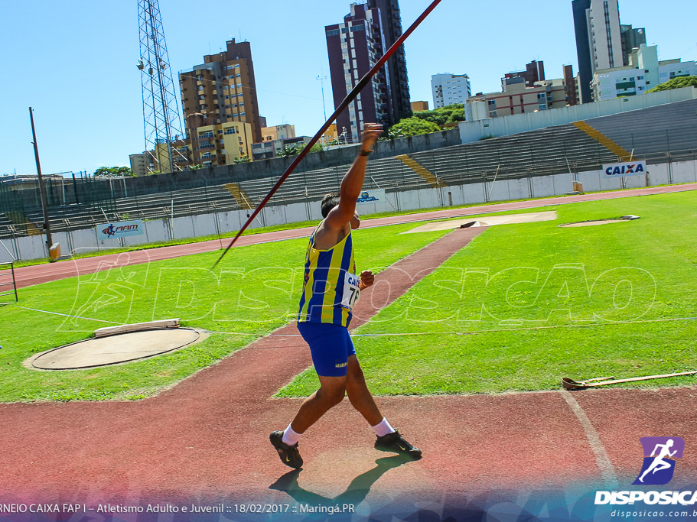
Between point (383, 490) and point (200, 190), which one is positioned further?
point (200, 190)

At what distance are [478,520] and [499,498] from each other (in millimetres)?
287

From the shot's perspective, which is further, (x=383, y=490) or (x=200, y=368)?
(x=200, y=368)

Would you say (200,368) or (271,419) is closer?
(271,419)

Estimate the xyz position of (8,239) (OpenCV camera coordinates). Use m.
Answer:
(-21.62, -1.36, 38.82)

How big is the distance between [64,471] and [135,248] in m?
33.0

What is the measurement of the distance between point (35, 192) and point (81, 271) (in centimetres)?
2771

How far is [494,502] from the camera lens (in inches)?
149

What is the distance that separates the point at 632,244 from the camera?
542 inches

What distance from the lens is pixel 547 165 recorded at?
50604 millimetres

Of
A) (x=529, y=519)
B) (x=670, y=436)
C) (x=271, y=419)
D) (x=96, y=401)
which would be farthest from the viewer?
(x=96, y=401)

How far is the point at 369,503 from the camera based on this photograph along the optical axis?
3933mm

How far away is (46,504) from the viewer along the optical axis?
4331mm

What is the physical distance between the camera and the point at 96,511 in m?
4.16

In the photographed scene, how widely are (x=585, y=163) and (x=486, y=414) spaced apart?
48889 mm

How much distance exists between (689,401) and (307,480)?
10.6 ft

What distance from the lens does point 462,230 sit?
22.9 m

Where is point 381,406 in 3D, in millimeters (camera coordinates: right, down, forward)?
(308, 1362, 5718)

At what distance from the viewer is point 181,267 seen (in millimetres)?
20205

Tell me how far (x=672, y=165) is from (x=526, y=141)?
14653 mm

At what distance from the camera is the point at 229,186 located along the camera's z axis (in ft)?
188

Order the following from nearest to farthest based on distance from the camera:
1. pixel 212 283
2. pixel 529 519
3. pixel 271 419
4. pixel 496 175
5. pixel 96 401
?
1. pixel 529 519
2. pixel 271 419
3. pixel 96 401
4. pixel 212 283
5. pixel 496 175

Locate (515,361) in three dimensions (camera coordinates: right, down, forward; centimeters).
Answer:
(182, 109, 664)
